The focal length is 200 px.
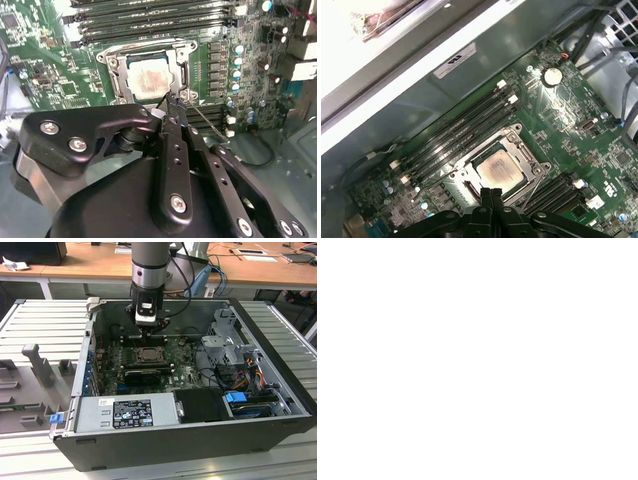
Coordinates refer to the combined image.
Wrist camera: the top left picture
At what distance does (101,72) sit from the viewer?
210mm

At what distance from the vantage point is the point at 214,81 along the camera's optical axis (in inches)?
8.45

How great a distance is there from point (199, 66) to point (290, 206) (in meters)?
0.157

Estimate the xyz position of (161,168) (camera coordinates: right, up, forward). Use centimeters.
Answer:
(0.1, -2.0, 7.6)

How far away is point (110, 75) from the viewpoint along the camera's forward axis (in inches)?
8.13

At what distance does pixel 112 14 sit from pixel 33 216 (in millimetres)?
211

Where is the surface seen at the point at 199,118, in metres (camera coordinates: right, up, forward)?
(0.051, 0.000, 0.241)

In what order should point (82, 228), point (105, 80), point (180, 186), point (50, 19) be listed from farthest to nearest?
point (105, 80) > point (50, 19) > point (180, 186) > point (82, 228)

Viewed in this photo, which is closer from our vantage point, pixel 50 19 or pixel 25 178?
pixel 25 178

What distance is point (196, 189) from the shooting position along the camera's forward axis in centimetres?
8.2

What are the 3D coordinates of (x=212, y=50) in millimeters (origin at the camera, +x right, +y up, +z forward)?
(55, 67, 194)

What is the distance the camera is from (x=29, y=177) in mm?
70

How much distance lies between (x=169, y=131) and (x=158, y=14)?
12.3cm

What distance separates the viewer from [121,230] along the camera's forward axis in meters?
0.054

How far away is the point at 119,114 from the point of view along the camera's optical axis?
9.9 cm

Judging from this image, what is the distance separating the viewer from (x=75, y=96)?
0.225 metres

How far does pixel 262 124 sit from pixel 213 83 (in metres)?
0.095

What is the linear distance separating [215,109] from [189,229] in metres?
0.188

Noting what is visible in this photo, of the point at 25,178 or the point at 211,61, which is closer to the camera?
the point at 25,178

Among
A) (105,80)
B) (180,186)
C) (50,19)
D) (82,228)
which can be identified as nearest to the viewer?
(82,228)

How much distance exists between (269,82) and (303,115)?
5.1cm

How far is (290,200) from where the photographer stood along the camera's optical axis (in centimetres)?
17.7

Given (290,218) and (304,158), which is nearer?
(290,218)
